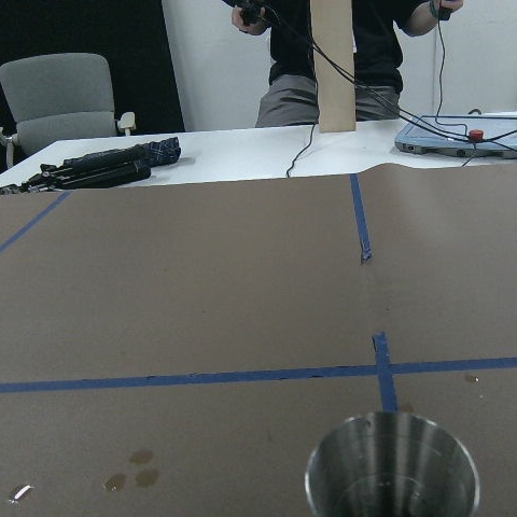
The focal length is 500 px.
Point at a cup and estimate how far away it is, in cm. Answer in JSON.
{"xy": [386, 463], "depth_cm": 16.6}
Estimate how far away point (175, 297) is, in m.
0.448
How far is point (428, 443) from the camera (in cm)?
15.8
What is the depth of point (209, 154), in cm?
116.8
